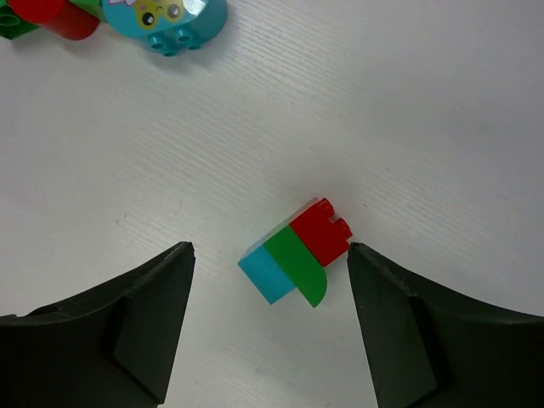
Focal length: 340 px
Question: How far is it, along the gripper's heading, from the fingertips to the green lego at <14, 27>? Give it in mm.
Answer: 145

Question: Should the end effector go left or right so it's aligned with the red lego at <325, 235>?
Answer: right

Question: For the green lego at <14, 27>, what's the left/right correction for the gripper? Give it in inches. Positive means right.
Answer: -6.6

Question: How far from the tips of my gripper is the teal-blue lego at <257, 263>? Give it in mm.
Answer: 45

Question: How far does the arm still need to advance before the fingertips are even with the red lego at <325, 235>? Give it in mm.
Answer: 27

